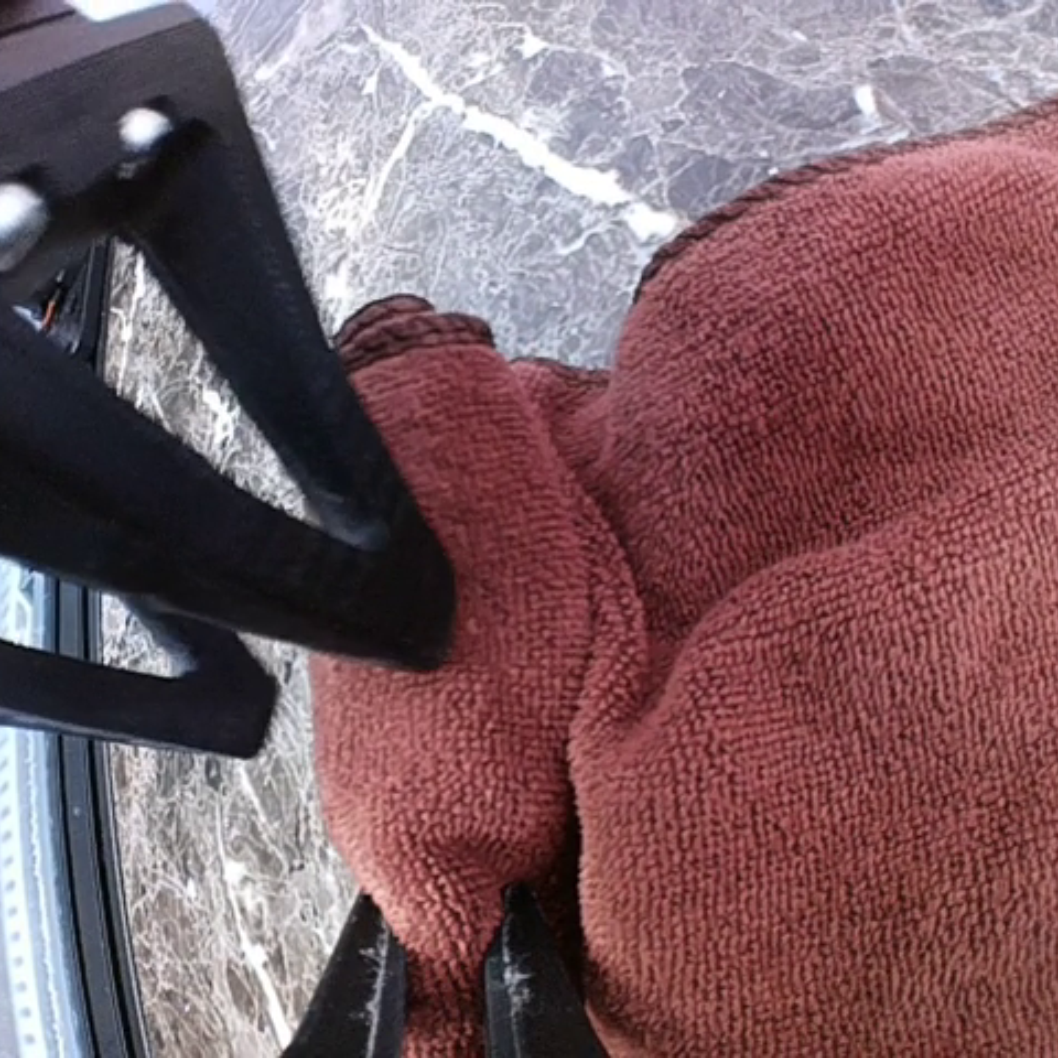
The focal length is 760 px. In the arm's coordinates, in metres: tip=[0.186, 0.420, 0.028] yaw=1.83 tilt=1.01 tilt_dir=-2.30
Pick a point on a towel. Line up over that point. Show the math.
Towel: at (796, 699)
Where the gripper would land: (442, 913)
Error right in the image ≈ 0.048 m
Error up in the image ≈ 0.026 m
Image right, in the arm's axes = (cos(yaw), sin(yaw)) = (cos(1.83), sin(1.83)) = (-0.256, 0.967)
Image up, in the arm's axes = (-sin(yaw), cos(yaw)) = (-0.967, -0.256)
Move = error right × image right + error up × image up = 0.048 × (-0.256, 0.967) + 0.026 × (-0.967, -0.256) = (-0.037, 0.040) m
New position = tip + move = (0.186, 0.420) + (-0.037, 0.040) = (0.149, 0.460) m
Length of the move = √((-0.037)² + 0.040²) = 0.054 m
Lined up before moving (within 0.02 m)? 0.054 ≥ 0.02, so no
